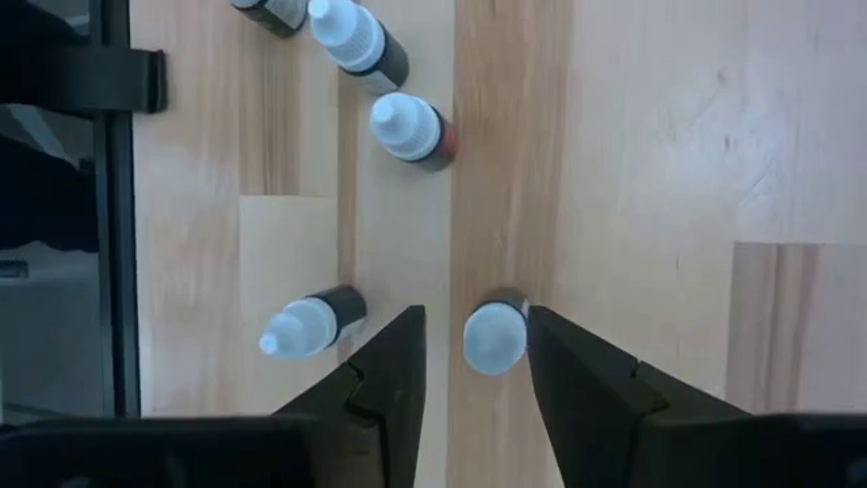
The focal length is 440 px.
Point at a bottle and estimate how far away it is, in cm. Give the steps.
Pixel: (320, 317)
Edge pixels: (299, 299), (324, 349)
Size in pixels = √((324 - 299)² + (349 - 299)²) = 56 px
Real size ≈ 1.7 cm
Distance = focal length × real size / size in pixels = 440 × 1.7 / 56 = 13.4 cm
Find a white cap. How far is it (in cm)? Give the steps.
Pixel: (495, 327)
Edge pixels: (495, 302), (495, 374)
Size in pixels = 374 - 302 = 72 px
Real size ≈ 2.0 cm
Distance = focal length × real size / size in pixels = 440 × 2.0 / 72 = 12.2 cm
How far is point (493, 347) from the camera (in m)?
0.115
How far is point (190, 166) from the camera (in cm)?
18.3
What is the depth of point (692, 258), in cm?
13.8
